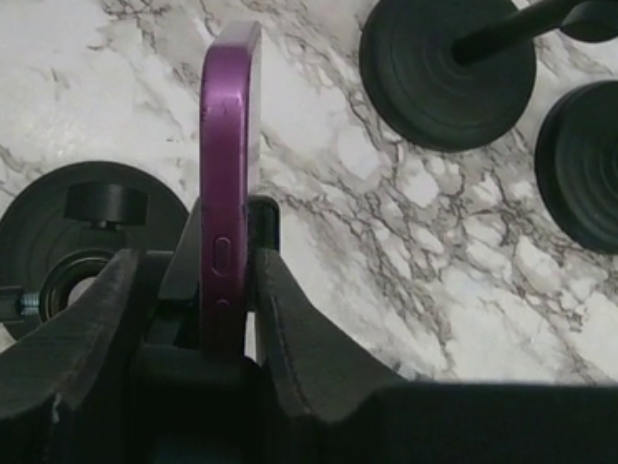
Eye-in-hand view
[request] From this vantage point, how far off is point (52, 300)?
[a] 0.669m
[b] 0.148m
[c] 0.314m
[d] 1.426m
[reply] c
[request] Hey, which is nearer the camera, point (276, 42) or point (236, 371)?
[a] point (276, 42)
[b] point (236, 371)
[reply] b
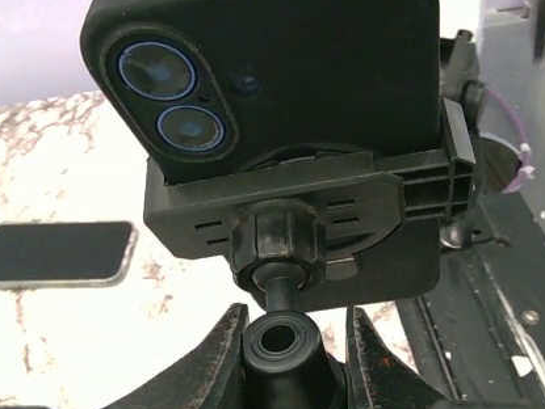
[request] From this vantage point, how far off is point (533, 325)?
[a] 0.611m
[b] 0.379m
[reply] b
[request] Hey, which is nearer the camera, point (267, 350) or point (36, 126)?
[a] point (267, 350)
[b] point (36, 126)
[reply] a
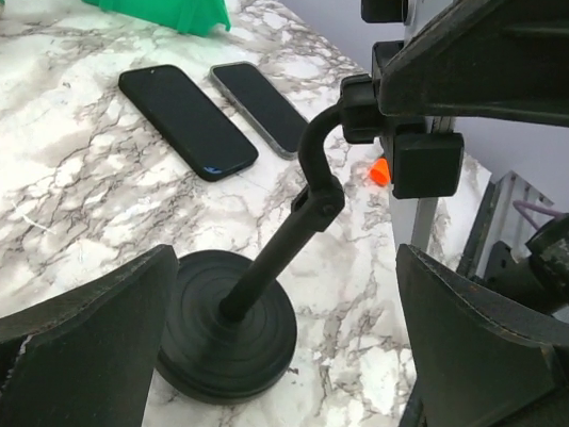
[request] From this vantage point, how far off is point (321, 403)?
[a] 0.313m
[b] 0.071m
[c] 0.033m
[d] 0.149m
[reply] a
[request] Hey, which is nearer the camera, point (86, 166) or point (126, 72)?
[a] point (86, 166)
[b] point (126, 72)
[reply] a
